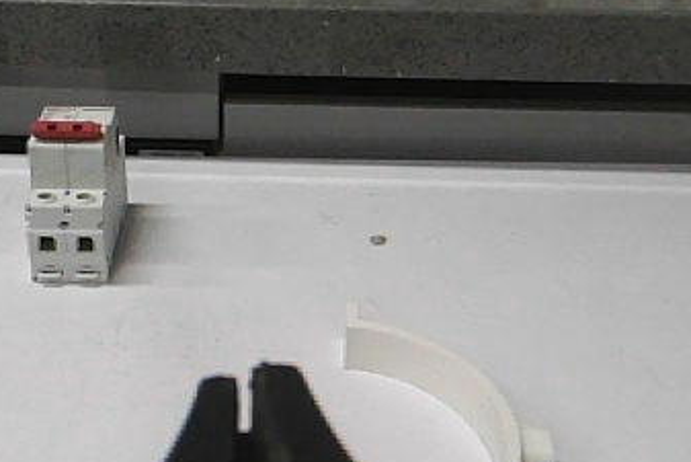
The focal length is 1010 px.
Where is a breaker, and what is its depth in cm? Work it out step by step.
Position in the image: (76, 144)
Endpoints: (75, 107), (75, 282)
Size in pixels = 282 - 107 = 175 px
Actual size ≈ 8.1 cm
Depth = focal length · actual size / size in pixels = 1010 · 8.1 / 175 = 46.7 cm
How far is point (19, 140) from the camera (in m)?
0.589
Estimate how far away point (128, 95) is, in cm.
57.2
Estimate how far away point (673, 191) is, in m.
0.559
